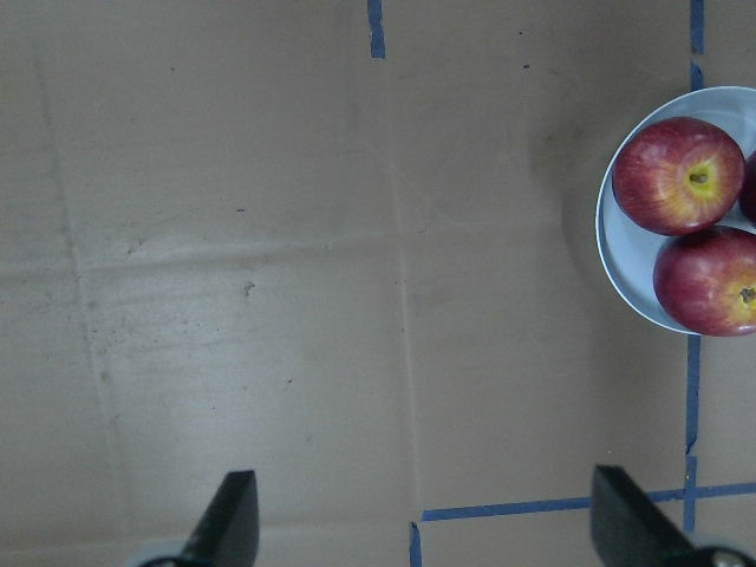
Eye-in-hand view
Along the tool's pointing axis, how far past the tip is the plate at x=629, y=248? I'd say 10.6in.
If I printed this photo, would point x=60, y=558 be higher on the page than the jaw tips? No.
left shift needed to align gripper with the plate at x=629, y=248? no
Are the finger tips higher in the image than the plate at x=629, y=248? No.
